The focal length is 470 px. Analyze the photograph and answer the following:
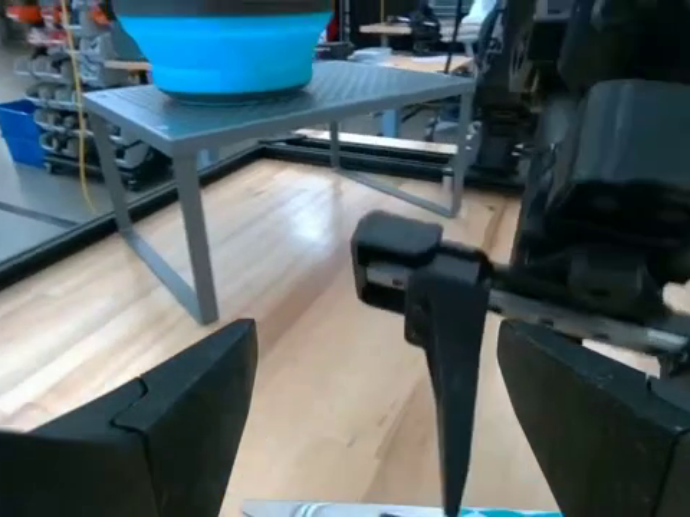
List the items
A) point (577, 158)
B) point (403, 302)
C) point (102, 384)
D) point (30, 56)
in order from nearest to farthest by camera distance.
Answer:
point (577, 158), point (403, 302), point (102, 384), point (30, 56)

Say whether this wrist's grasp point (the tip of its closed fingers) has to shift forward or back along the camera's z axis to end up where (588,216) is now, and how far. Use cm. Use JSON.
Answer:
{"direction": "forward", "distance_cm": 4.1}

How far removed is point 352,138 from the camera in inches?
30.91

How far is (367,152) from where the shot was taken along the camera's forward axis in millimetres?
716

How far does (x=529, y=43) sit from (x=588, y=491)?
221mm

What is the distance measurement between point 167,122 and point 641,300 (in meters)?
0.316

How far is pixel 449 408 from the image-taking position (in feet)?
0.526

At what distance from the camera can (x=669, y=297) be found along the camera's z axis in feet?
1.323

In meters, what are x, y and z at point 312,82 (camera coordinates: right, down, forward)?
(-0.033, -0.180, 0.476)

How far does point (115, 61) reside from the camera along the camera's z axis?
8.182ft

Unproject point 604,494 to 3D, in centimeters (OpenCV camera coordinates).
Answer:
(4.0, 3.7, 7.2)

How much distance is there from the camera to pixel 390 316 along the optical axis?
0.385m

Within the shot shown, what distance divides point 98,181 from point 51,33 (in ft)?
2.977

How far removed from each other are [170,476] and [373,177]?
2.073 ft

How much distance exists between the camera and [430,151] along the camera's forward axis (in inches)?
28.07

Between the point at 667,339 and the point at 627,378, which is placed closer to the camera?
the point at 627,378

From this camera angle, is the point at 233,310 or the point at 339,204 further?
the point at 339,204

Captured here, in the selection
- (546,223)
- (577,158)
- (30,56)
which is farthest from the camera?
(30,56)

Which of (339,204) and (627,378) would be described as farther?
(339,204)

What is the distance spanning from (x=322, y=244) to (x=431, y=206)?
0.532 ft

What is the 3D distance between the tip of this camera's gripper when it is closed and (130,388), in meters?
0.057

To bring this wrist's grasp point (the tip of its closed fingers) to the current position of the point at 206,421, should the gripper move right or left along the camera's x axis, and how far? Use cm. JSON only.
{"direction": "left", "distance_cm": 3.1}

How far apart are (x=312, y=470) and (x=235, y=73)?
290 millimetres

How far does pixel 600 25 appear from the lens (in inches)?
6.55

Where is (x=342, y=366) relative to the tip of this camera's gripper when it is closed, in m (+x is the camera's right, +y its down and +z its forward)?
(-0.010, 0.058, 0.225)

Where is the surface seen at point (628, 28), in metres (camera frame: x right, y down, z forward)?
(0.098, -0.079, 0.161)

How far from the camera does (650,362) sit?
0.333 meters
